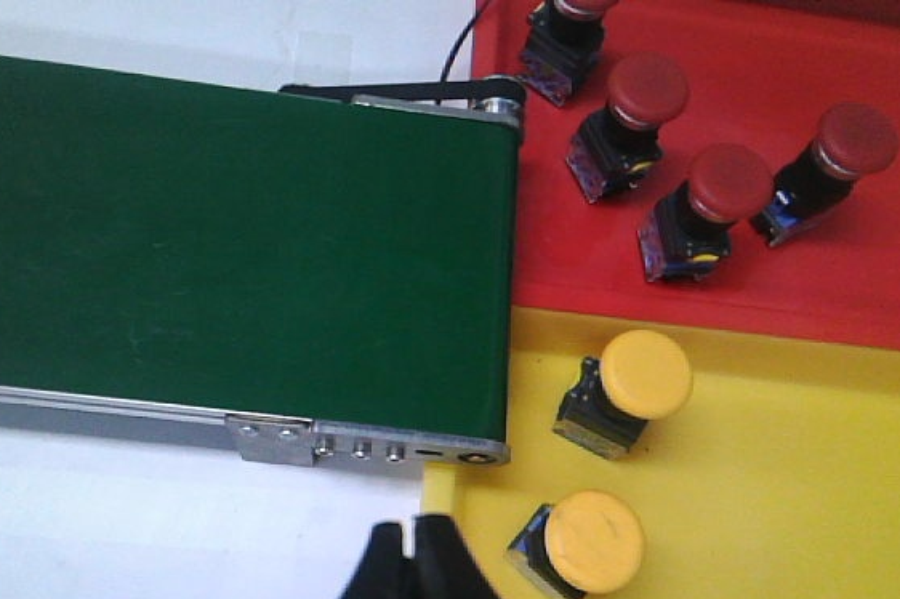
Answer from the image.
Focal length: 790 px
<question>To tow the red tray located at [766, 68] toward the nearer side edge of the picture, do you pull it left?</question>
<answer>No</answer>
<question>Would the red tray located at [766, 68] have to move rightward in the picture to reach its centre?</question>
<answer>No</answer>
